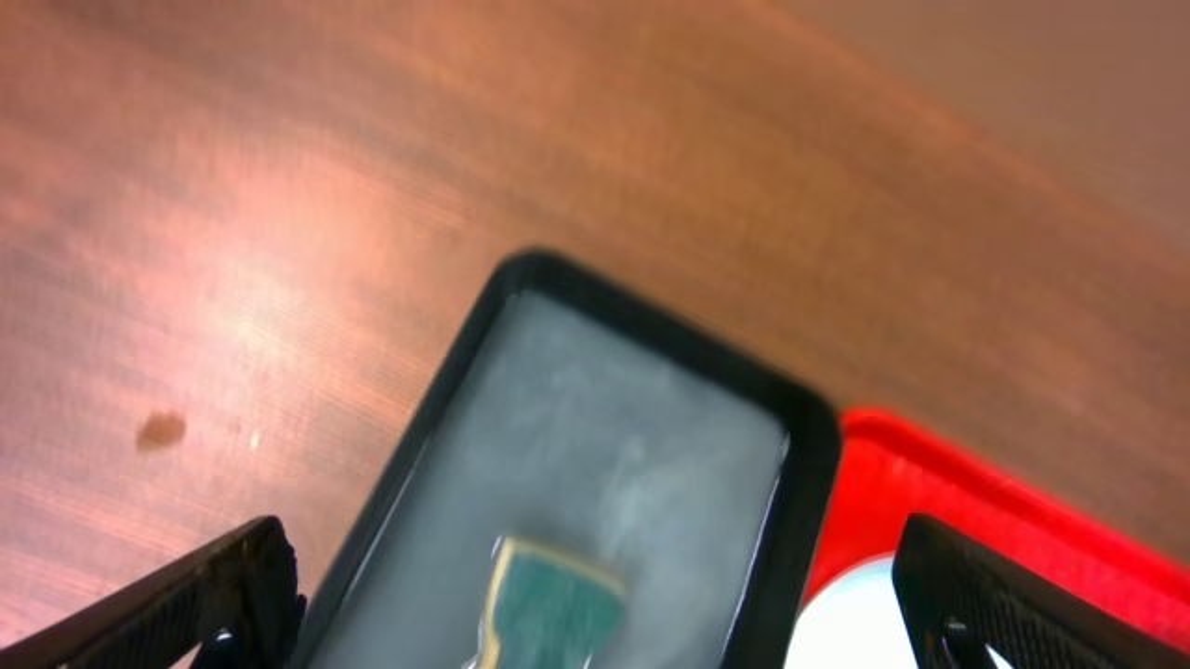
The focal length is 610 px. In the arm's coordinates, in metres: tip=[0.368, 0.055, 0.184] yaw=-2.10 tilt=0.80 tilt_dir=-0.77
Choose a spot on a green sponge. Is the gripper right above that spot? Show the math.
Green sponge: at (555, 597)
Going straight down, the gripper lands at: (489, 538)
Error right in the image ~ 0.032 m
Error up in the image ~ -0.025 m
Image right, in the arm's axes = (cos(yaw), sin(yaw)) = (cos(-2.10), sin(-2.10)) = (-0.505, -0.863)
Image up, in the arm's axes = (-sin(yaw), cos(yaw)) = (0.863, -0.505)
Move = error right * image right + error up * image up = 0.032 * (-0.505, -0.863) + (-0.025) * (0.863, -0.505) = (-0.038, -0.015) m
New position = tip + move = (0.368, 0.055) + (-0.038, -0.015) = (0.330, 0.040) m
Distance to move = sqrt((-0.038)**2 + (-0.015)**2) = 0.041 m
Lined up (within 0.02 m)? 0.041 >= 0.02, so no
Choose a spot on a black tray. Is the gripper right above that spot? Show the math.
Black tray: at (534, 272)
Going straight down, the gripper lands at: (489, 538)
Error right in the image ~ 0.013 m
Error up in the image ~ 0.122 m
Image right, in the arm's axes = (cos(yaw), sin(yaw)) = (cos(-2.10), sin(-2.10)) = (-0.505, -0.863)
Image up, in the arm's axes = (-sin(yaw), cos(yaw)) = (0.863, -0.505)
Move = error right * image right + error up * image up = 0.013 * (-0.505, -0.863) + 0.122 * (0.863, -0.505) = (0.099, -0.073) m
New position = tip + move = (0.368, 0.055) + (0.099, -0.073) = (0.467, -0.018) m
Distance to move = sqrt(0.099**2 + (-0.073)**2) = 0.123 m
Lined up (within 0.02 m)? 0.123 >= 0.02, so no
